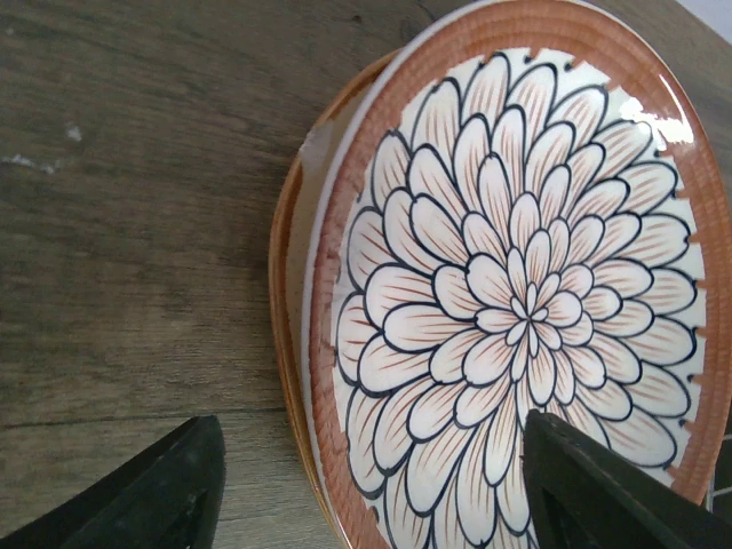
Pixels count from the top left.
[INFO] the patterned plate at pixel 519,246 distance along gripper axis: 0.086 metres
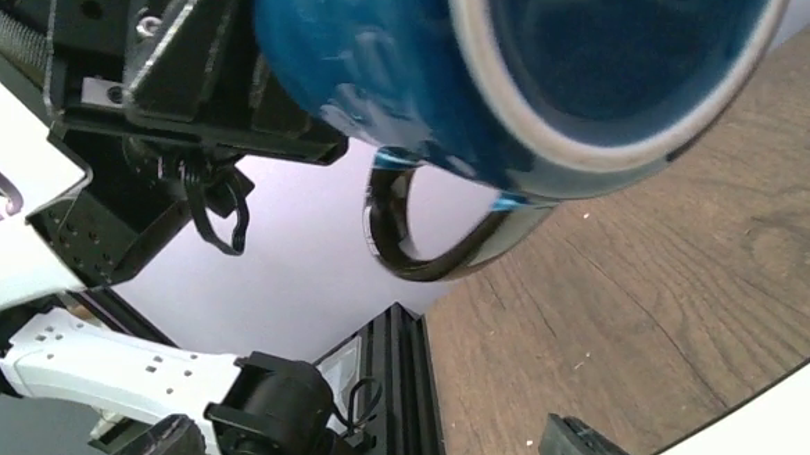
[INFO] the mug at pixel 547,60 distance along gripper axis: 0.014 metres
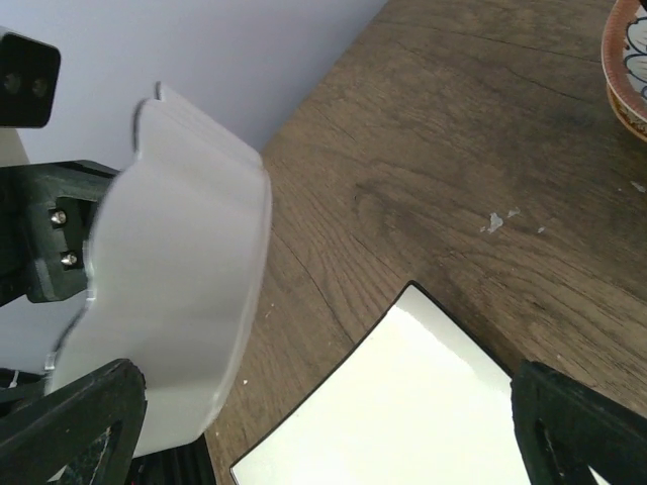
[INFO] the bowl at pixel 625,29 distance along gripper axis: 0.217 metres
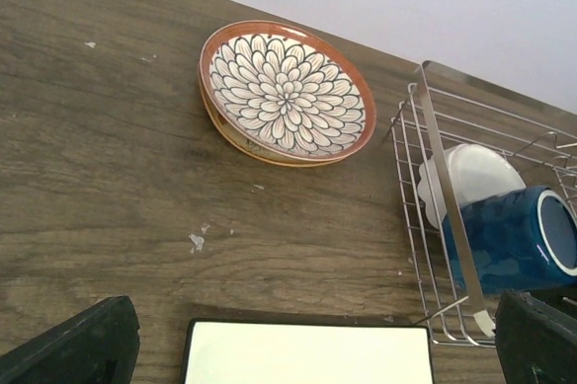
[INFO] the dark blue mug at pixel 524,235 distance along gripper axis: 0.185 metres
